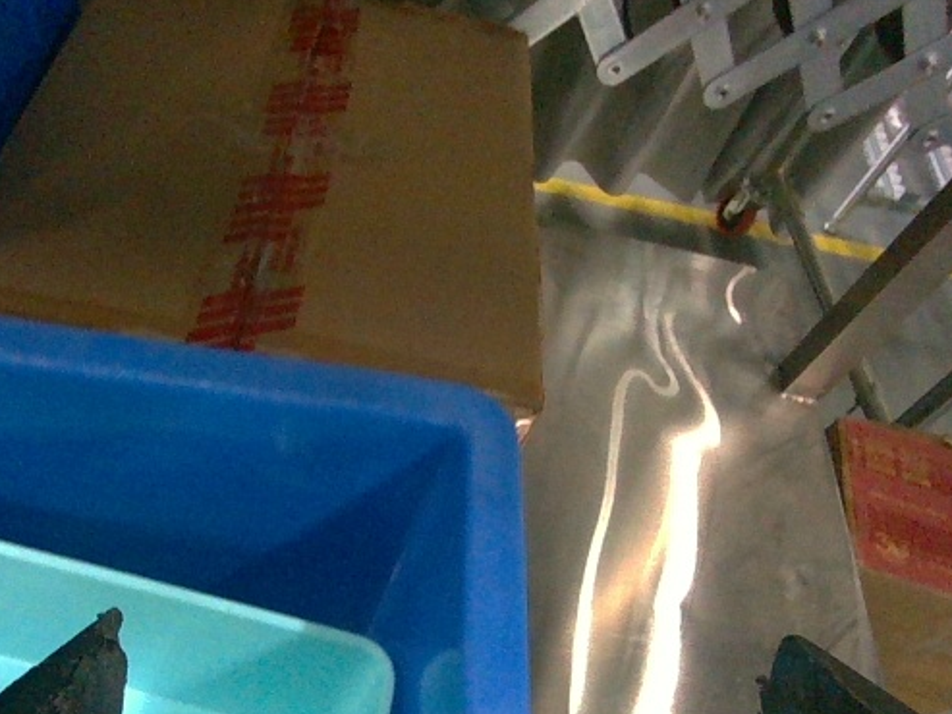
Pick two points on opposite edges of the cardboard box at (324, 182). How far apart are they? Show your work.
True span ~ 37.6 cm
Edges: (17, 126), (533, 221)
Span in the image = sqrt((533 - 17)**2 + (221 - 126)**2) = 525 px
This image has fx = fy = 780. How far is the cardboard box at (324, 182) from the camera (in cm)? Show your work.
Distance from the camera = focal length * true span / span in the image = 780 * 37.6 / 525 = 55.9 cm
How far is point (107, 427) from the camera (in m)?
0.244
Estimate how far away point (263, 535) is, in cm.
28.9
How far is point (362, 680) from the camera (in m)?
0.269
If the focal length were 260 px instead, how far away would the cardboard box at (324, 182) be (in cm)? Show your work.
Distance from the camera = focal length * true span / span in the image = 260 * 37.6 / 525 = 18.6 cm
